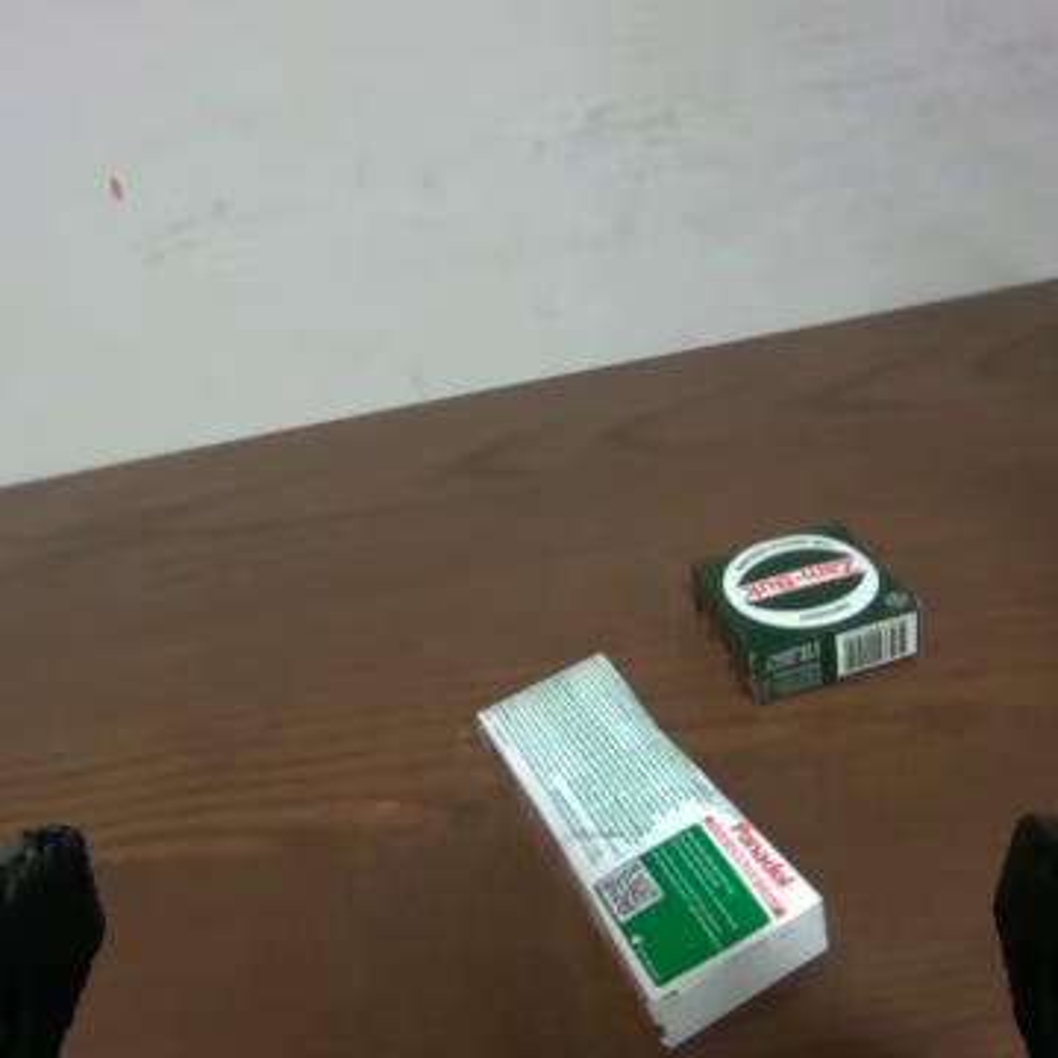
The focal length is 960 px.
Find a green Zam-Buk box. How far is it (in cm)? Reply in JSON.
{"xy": [815, 615], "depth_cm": 33.5}
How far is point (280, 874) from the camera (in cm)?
31.4
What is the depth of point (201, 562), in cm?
50.2
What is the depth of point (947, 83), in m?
0.53
